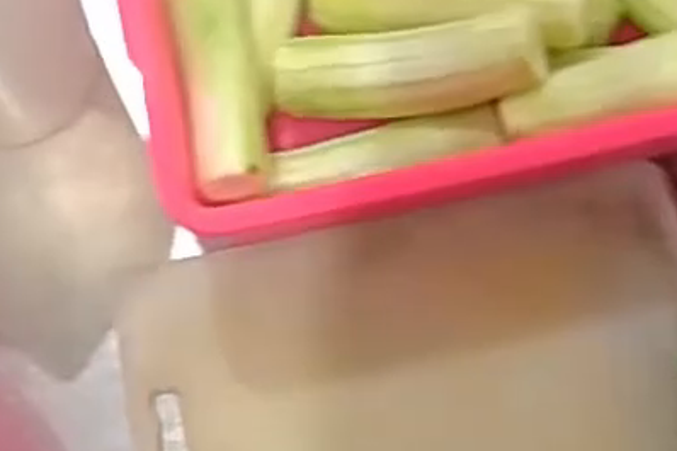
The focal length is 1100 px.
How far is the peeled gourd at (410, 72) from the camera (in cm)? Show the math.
Endpoints: (271, 90), (547, 53)
True size ≈ 16.4 cm
Size in pixels = √((547 - 271)² + (90 - 53)²) = 278 px
Depth = focal length × true size / size in pixels = 1100 × 16.4 / 278 = 64.9 cm
